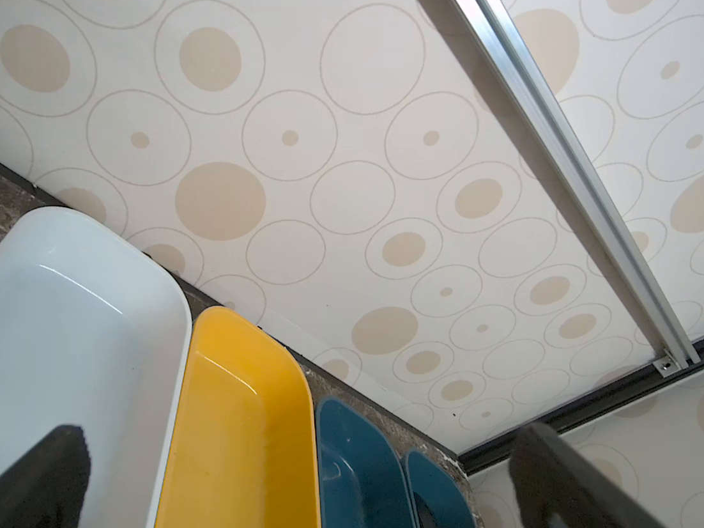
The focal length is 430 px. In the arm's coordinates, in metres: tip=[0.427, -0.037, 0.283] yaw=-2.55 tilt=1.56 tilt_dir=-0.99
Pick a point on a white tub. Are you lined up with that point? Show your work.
White tub: pixel (7, 355)
Spot straight below the gripper: below the picture
Error right in the picture ≈ -0.034 m
Error up in the picture ≈ 0.173 m
Picture right, in the arm's axes = (cos(yaw), sin(yaw)) = (cos(-2.55), sin(-2.55)) = (-0.830, -0.558)
Picture up, in the arm's axes = (-sin(yaw), cos(yaw)) = (0.558, -0.830)
Move = error right * picture right + error up * picture up = -0.034 * (-0.830, -0.558) + 0.173 * (0.558, -0.830) = (0.125, -0.125) m
Goal = tip + move = (0.427, -0.037) + (0.125, -0.125) = (0.552, -0.162) m
Distance to move = sqrt(0.125^2 + (-0.125)^2) = 0.177 m
Lined up (within 0.02 m)? 0.177 >= 0.02, so no
